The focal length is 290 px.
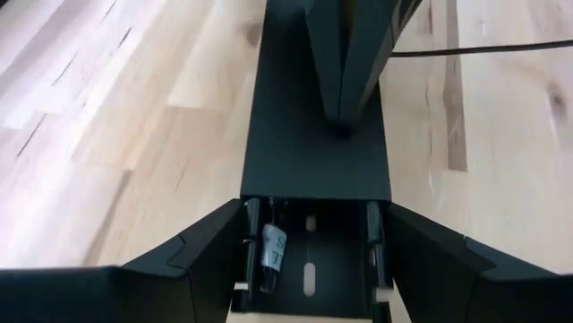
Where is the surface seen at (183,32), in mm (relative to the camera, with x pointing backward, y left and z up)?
(-206, 76, 94)

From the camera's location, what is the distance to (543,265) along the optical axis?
0.400 feet

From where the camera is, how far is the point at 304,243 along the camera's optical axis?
10.8 cm

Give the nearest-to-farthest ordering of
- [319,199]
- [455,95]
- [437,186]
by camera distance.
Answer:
[319,199] → [437,186] → [455,95]

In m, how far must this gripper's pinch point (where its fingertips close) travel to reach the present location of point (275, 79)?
0.054

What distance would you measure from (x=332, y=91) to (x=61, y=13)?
0.253 meters

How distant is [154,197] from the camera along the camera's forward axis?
14.9 cm

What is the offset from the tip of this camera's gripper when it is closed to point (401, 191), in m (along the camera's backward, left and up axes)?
(-0.032, -0.045, 0.006)

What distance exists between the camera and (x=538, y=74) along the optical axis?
0.550 feet

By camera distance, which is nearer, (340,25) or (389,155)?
(340,25)

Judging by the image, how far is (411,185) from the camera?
0.468ft

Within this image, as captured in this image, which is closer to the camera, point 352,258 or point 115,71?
point 352,258

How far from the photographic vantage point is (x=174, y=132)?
0.547 ft

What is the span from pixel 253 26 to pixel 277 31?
94 mm

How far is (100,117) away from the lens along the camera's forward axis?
0.577 ft

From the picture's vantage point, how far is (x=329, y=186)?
9.2 cm

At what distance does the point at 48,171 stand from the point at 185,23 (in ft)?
0.432

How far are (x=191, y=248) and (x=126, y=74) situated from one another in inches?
6.69

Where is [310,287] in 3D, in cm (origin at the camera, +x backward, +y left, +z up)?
(-10.4, -0.8, -4.4)

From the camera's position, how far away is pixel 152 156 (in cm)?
16.0

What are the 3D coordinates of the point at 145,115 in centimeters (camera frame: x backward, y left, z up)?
(-17.4, 8.7, 3.0)

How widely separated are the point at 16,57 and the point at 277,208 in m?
0.238

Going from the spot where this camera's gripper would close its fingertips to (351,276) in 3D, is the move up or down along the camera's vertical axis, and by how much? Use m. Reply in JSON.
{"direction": "down", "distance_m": 0.021}

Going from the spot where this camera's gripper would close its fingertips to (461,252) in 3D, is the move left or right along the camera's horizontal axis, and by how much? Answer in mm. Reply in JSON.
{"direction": "right", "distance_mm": 30}

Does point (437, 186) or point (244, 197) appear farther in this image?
point (437, 186)

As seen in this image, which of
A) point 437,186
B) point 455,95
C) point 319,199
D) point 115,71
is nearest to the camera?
point 319,199
